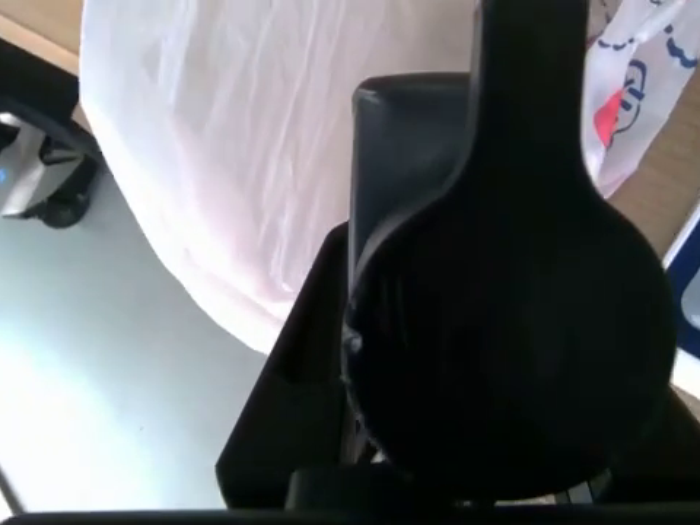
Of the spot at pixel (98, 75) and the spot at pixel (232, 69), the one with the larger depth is the spot at pixel (232, 69).
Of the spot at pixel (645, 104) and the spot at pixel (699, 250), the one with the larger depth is the spot at pixel (645, 104).
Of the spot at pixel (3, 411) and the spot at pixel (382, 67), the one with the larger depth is the spot at pixel (3, 411).
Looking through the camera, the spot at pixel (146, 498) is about 1400 mm away.
